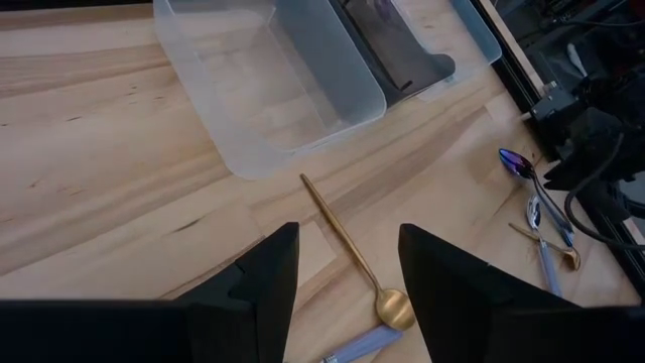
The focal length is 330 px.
Operator: If I'm looking through this camera, how far away is point (565, 31)?
Robot: I'd say 89.5 inches.
Operator: If I'm looking through this camera, how far away is point (89, 42)?
Robot: I'd say 10.1 inches.
Operator: If I'm looking through this camera, how far away is point (43, 228)?
Robot: I'd say 8.0 inches.
Operator: If I'm looking through this camera, how far away is point (233, 160)?
Robot: I'd say 10.8 inches.
